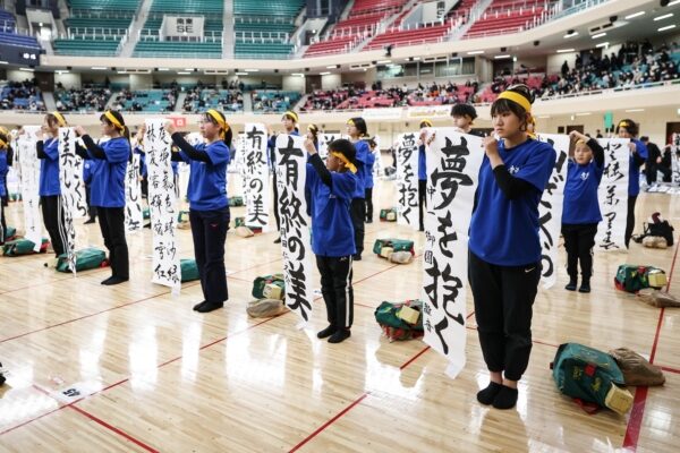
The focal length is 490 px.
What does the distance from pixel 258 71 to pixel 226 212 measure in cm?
3300

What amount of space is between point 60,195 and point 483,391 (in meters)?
5.66

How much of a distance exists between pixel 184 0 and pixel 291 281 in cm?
4007

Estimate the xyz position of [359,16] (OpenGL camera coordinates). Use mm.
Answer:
(1477, 15658, -36844)

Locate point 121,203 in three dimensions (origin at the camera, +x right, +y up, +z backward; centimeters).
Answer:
(-236, 25, -536)

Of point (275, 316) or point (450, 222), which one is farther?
point (275, 316)

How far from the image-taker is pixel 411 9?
33.9m

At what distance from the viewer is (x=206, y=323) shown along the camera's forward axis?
4367 mm

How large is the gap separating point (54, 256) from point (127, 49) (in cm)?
3010

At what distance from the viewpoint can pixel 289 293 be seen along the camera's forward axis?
161 inches

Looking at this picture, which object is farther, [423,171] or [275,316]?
[423,171]

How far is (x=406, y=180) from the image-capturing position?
331 inches

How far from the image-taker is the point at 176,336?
4.05m

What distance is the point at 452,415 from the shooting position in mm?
2799

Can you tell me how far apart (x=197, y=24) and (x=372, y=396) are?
39117 mm

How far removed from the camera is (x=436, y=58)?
29.7m

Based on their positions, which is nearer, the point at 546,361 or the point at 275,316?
the point at 546,361

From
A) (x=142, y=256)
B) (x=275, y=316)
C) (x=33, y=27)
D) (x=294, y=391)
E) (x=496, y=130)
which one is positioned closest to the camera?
(x=496, y=130)

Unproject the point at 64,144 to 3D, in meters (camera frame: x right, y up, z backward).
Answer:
(-3.08, 0.92, -5.52)

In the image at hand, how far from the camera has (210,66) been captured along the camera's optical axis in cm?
3212

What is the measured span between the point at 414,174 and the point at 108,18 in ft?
117

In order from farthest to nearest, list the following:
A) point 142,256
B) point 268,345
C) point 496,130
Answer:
1. point 142,256
2. point 268,345
3. point 496,130

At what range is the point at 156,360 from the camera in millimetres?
3590
